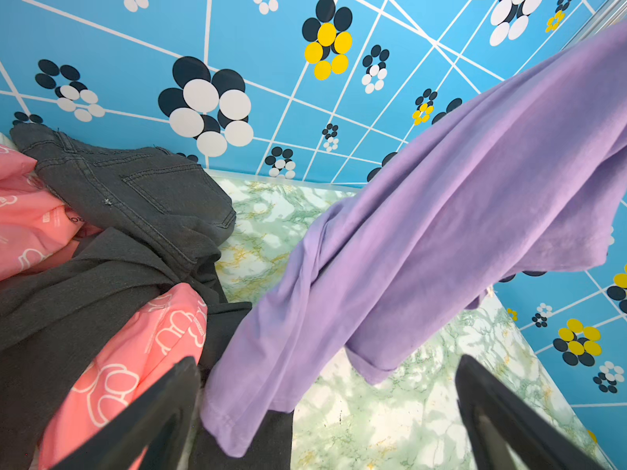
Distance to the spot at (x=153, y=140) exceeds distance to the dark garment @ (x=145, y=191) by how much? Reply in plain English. About 10.8 centimeters further away.
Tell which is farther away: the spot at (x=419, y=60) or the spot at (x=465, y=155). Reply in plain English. The spot at (x=419, y=60), by depth.
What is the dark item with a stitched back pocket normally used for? Wearing as clothing
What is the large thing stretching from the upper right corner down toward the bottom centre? It is a piece of light purple fabric, probably a garment.
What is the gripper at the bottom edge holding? Nothing that can be seen
